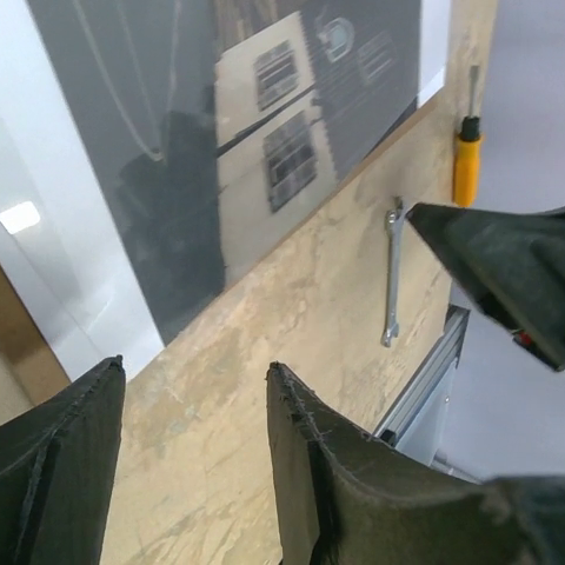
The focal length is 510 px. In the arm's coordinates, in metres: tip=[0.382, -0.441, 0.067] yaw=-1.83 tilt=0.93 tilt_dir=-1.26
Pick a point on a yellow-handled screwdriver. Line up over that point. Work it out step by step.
Yellow-handled screwdriver: at (470, 135)
Where the gripper would land: (109, 327)
Gap right in the image ≈ 0.329 m
Gap up in the image ≈ 0.042 m
Image right, in the arm's axes = (cos(yaw), sin(yaw)) = (cos(-1.83), sin(-1.83)) = (-0.256, -0.967)
Image up, in the arm's axes = (-sin(yaw), cos(yaw)) = (0.967, -0.256)
Move = gap right × image right + gap up × image up = 0.329 × (-0.256, -0.967) + 0.042 × (0.967, -0.256) = (-0.044, -0.329) m
Goal = tip + move = (0.382, -0.441) + (-0.044, -0.329) = (0.338, -0.770) m
Distance to move = √((-0.044)² + (-0.329)²) = 0.332 m
Lined up before moving (within 0.02 m)? 0.332 ≥ 0.02, so no
